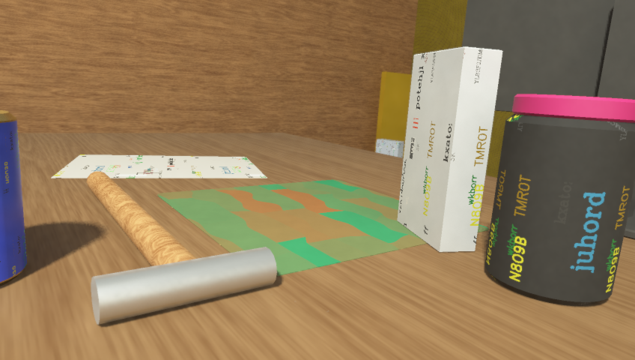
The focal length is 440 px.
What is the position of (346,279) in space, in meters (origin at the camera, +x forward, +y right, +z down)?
(0.328, 0.022, 0.074)

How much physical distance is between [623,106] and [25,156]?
82.4 cm

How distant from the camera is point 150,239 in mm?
321

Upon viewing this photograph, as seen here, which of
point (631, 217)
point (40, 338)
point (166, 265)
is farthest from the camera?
point (631, 217)

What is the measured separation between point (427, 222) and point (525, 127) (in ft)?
0.467

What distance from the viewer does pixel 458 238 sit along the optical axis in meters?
0.398

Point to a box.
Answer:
(448, 145)

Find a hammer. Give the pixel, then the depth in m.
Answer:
(171, 277), 0.260 m

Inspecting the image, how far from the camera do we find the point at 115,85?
97.28 inches

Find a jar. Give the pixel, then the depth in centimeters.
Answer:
(562, 197), 29.1 centimeters

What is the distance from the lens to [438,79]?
40.3cm

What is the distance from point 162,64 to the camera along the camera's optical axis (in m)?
2.591

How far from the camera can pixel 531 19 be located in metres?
0.629

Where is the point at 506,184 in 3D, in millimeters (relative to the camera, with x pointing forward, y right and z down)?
(323, 139, 3)

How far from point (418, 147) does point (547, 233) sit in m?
0.166

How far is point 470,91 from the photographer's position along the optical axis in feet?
1.217

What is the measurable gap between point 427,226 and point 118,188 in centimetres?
31.5

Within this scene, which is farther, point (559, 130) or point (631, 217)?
point (631, 217)

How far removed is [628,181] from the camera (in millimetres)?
290

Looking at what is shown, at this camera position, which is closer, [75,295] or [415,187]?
[75,295]
